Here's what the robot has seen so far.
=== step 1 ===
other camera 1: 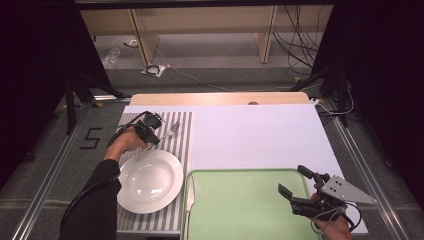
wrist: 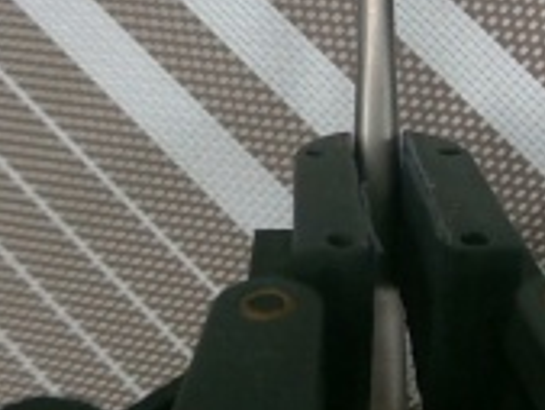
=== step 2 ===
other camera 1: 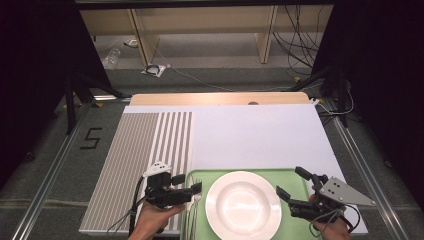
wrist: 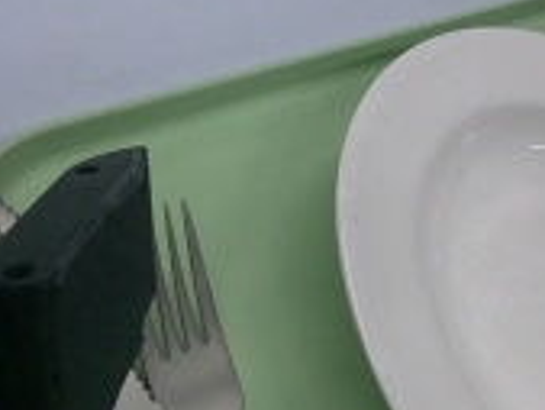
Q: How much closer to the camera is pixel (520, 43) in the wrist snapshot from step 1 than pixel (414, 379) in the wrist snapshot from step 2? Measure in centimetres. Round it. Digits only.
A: 6
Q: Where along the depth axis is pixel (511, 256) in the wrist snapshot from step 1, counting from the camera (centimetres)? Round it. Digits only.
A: 7
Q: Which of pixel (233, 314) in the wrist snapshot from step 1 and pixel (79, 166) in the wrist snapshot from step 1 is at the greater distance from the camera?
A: pixel (79, 166) in the wrist snapshot from step 1
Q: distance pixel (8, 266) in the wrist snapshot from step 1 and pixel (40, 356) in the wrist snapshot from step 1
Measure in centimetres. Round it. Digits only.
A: 2
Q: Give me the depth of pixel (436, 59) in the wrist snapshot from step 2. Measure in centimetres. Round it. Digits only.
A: 25
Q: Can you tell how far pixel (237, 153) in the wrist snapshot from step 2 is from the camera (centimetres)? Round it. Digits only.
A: 24
